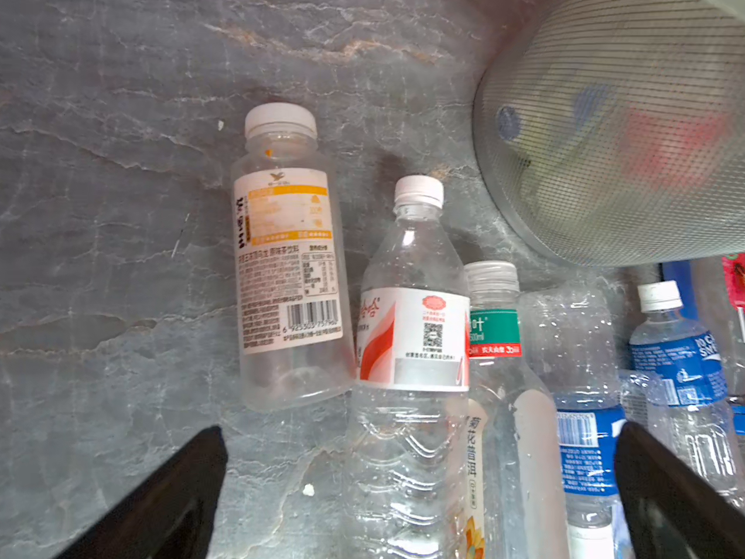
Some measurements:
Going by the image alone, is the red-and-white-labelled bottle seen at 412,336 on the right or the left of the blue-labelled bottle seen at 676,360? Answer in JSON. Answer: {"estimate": "left"}
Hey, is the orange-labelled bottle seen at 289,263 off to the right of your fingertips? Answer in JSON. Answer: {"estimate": false}
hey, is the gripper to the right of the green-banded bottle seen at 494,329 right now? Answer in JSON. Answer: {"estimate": false}
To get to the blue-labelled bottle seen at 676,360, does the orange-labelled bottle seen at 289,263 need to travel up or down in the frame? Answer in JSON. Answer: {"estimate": "down"}
